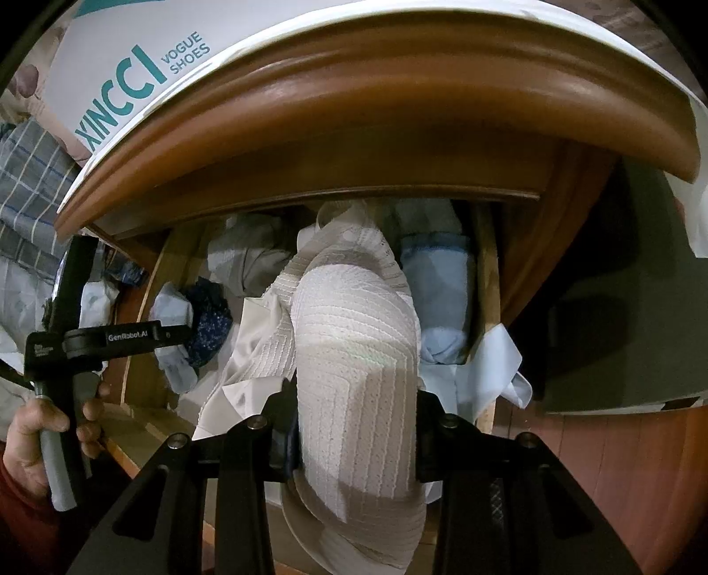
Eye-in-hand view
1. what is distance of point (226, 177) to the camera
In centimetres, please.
12.5 centimeters
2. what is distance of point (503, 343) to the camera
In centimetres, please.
14.7 centimeters
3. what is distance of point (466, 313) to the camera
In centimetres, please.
18.1 centimeters
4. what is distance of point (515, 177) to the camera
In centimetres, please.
9.4 centimeters
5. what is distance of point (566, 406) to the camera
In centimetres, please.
23.9 centimeters
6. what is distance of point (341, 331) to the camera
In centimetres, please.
9.2 centimeters
